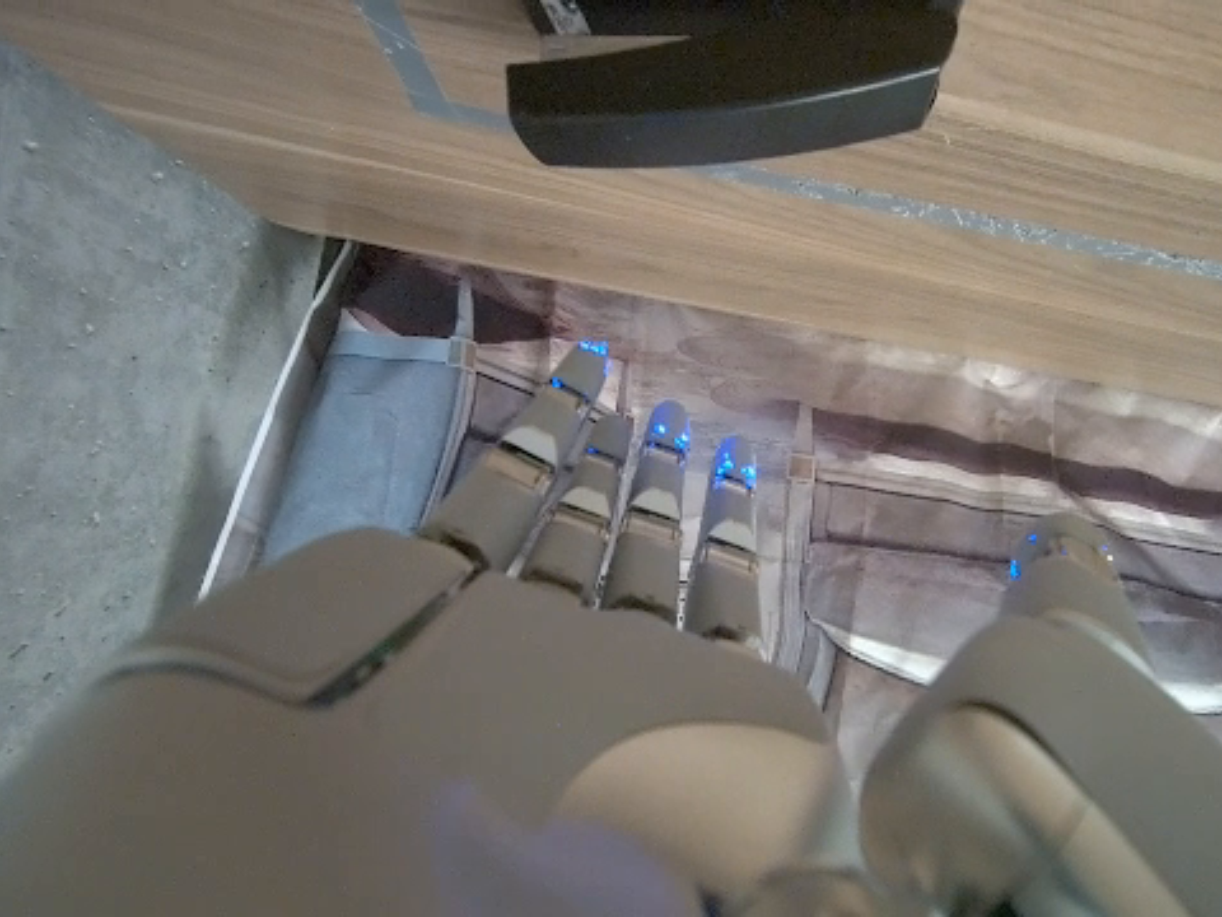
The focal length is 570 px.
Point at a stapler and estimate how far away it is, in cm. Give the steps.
Location: (724, 90)
Edges: (507, 84), (938, 84)
Apparent size = 938 - 507 = 431 px
Real size ~ 14.1 cm
Distance from the camera = focal length * real size / apparent size = 570 * 14.1 / 431 = 18.6 cm
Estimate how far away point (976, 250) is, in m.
0.359
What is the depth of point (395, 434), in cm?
51.3
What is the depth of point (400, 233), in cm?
48.8
